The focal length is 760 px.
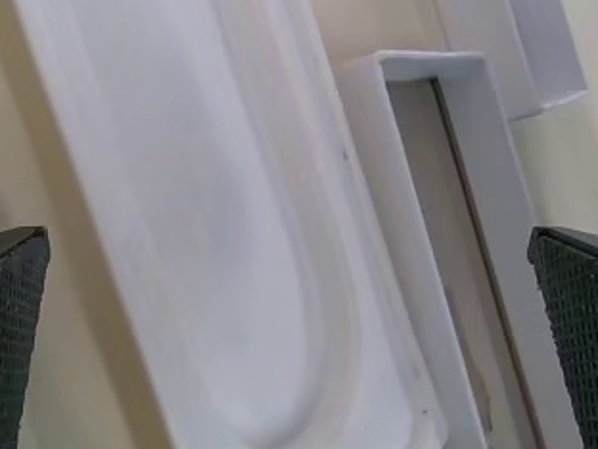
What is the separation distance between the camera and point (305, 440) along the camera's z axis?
15.4 centimetres

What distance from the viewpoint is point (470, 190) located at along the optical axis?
27.7cm

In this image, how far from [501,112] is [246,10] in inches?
5.19

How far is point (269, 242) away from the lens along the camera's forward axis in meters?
0.161

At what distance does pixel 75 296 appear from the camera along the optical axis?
0.362 feet

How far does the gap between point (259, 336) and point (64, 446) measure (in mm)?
52

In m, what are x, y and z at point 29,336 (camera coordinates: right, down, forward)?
(-0.034, 0.014, 0.093)

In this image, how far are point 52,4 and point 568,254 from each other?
0.084 meters

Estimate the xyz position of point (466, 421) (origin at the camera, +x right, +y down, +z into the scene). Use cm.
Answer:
(4.1, 4.8, 19.2)

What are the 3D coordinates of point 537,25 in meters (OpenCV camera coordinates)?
(0.109, -0.091, 0.353)

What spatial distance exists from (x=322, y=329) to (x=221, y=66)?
2.43 inches

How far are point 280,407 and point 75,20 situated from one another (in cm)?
8.3

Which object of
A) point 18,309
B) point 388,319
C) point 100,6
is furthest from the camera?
point 388,319

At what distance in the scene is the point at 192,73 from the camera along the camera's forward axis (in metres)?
0.151

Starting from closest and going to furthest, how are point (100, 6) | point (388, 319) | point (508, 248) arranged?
point (100, 6)
point (388, 319)
point (508, 248)

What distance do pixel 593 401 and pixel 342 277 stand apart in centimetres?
8.8

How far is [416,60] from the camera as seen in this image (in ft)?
0.709

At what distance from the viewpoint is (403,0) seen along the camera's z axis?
11.11 inches

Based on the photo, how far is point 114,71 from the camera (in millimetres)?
128

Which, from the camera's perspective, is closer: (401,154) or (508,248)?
(401,154)

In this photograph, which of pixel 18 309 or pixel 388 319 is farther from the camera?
pixel 388 319

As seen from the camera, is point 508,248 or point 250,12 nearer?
point 250,12

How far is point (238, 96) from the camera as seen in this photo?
164mm
